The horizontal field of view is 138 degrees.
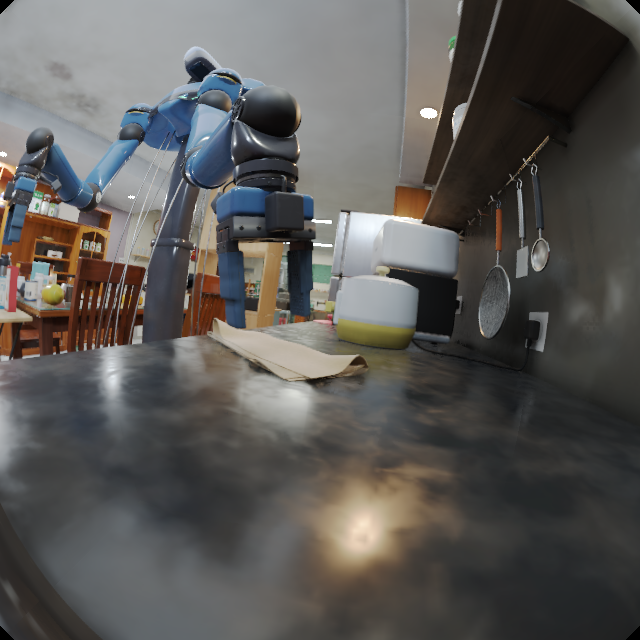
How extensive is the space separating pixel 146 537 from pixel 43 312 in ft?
4.380

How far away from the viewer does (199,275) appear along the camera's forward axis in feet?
3.895

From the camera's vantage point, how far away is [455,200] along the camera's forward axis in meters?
0.770

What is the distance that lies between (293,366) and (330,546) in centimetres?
22.2

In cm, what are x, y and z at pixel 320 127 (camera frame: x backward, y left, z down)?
(-170.0, -0.4, -149.7)

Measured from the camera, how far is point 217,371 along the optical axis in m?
0.244

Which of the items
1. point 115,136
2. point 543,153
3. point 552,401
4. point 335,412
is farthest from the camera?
point 115,136

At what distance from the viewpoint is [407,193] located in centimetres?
200.9

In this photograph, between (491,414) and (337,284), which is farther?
(337,284)

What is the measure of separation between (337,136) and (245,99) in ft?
6.726

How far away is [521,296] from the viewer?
0.505 m

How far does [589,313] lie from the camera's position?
10.27 inches

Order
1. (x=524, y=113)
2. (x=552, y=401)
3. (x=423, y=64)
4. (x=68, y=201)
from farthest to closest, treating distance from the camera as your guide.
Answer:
(x=423, y=64) > (x=68, y=201) > (x=524, y=113) > (x=552, y=401)

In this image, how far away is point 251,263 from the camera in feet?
23.634

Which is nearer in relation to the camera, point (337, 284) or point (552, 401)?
point (552, 401)

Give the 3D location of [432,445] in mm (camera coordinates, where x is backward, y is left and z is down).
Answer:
(-145, -71, 79)

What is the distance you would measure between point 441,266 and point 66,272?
4.090m

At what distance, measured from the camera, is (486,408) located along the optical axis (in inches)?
8.60

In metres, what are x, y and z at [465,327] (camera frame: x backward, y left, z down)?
(-0.917, -0.557, 0.029)

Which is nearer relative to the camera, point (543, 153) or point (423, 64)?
point (543, 153)

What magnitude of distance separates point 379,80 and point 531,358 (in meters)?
1.640

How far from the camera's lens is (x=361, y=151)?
1982mm

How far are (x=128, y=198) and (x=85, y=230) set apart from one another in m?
0.752
